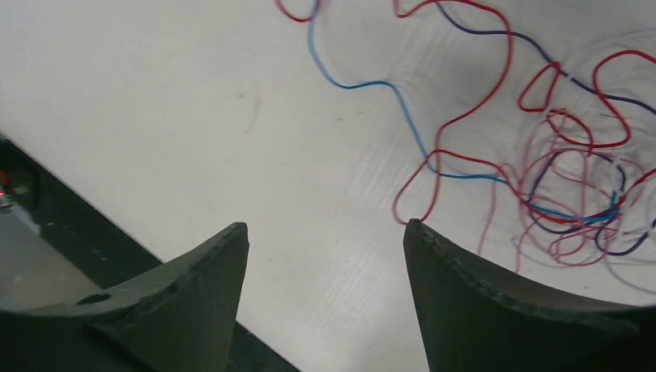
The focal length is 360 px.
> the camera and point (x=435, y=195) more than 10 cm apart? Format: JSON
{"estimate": true}
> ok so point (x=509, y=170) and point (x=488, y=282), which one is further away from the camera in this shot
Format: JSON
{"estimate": "point (x=509, y=170)"}
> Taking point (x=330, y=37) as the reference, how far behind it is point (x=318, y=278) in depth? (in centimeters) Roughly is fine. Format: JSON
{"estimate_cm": 8}
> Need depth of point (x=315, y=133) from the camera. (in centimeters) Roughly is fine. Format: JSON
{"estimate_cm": 27}
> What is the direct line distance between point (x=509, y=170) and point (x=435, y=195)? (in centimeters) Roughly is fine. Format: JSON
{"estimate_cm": 5}
